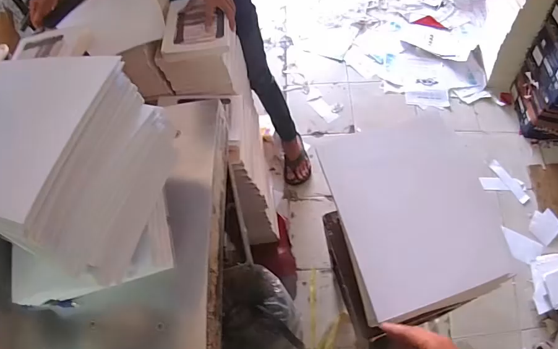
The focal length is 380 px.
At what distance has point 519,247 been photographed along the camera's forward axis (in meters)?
1.221

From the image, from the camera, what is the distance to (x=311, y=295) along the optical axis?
1.278 m

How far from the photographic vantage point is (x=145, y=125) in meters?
0.498

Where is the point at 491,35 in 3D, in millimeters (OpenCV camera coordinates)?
(938, -676, 1472)

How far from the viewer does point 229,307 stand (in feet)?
3.373

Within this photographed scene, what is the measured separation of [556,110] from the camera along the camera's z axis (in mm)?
1173

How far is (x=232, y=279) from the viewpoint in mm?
1046

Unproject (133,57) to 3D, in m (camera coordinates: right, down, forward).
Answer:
(-0.317, -0.266, 0.773)

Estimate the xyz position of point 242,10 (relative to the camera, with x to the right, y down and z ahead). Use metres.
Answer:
(-0.103, -0.458, 0.991)

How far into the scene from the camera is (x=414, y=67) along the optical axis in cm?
160.7

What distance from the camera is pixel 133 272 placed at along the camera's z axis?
56.2 cm

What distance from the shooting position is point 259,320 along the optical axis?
103.4cm
